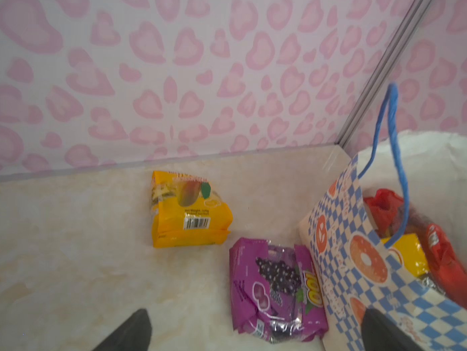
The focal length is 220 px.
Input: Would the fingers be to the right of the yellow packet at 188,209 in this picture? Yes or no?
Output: yes
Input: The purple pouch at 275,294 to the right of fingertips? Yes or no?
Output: yes
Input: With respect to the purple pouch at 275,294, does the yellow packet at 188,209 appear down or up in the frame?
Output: up
